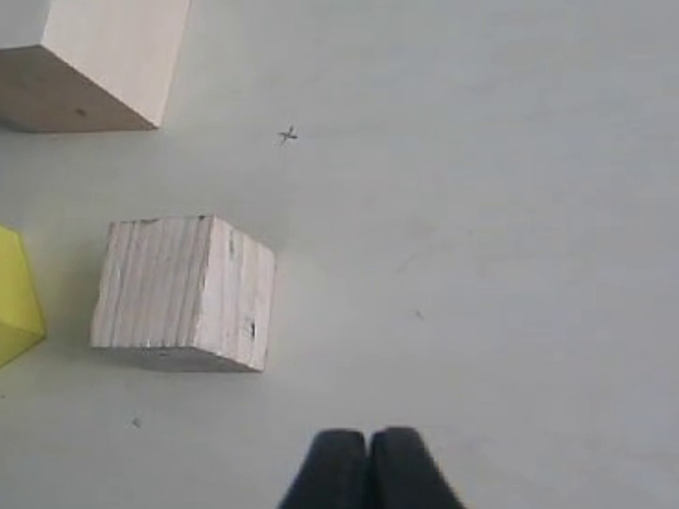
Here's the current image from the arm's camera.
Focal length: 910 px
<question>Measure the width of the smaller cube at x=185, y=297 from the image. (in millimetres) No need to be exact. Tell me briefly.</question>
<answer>64 millimetres</answer>
